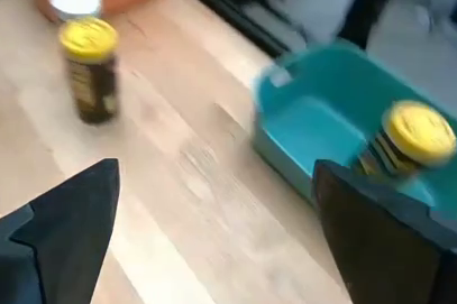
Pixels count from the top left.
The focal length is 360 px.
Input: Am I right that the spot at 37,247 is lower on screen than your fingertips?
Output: yes
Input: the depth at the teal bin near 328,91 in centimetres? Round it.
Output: 42cm
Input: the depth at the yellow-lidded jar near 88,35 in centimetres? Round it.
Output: 33cm
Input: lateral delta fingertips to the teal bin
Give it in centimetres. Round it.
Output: right: 16cm
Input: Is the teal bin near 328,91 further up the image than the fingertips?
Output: yes
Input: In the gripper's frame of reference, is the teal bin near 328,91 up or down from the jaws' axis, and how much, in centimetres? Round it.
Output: down: 7cm
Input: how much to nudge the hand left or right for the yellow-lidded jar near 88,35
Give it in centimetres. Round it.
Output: left: 10cm
